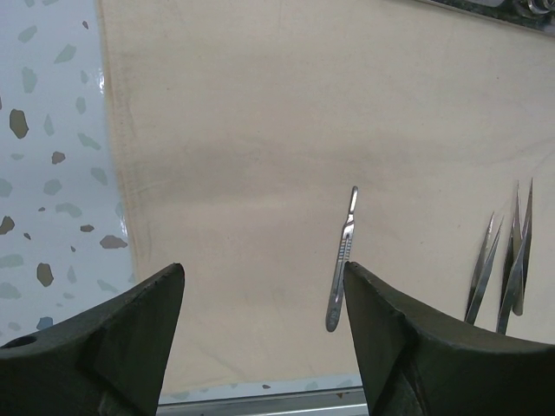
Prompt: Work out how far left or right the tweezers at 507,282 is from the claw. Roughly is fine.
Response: right 0.22 meters

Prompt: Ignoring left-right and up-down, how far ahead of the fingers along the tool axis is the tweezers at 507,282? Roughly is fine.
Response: 0.08 meters

